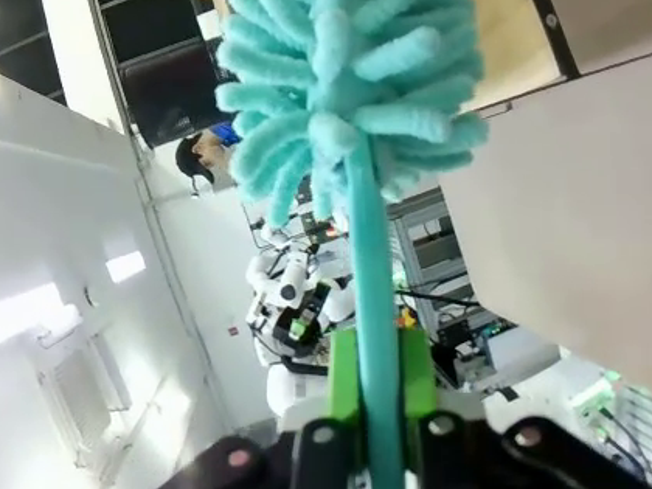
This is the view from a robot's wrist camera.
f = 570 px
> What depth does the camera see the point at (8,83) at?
11.1 ft
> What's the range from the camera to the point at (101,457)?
10.0 ft
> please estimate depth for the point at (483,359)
8.1 ft
